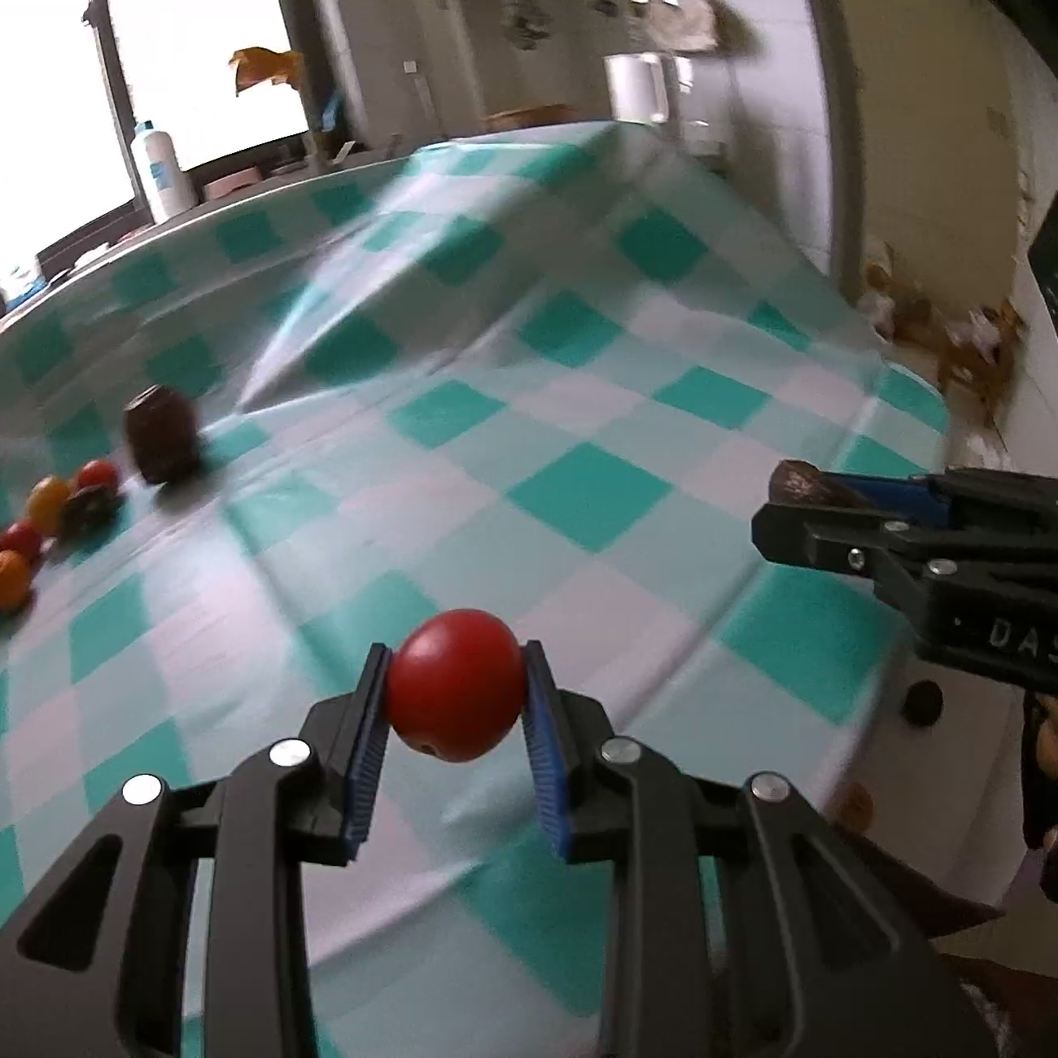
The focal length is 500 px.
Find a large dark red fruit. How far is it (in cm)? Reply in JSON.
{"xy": [453, 692], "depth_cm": 9.5}
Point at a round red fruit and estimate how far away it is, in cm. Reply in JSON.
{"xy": [101, 472], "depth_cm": 30.4}
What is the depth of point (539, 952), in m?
0.093
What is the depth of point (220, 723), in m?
0.164
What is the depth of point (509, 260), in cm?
32.5
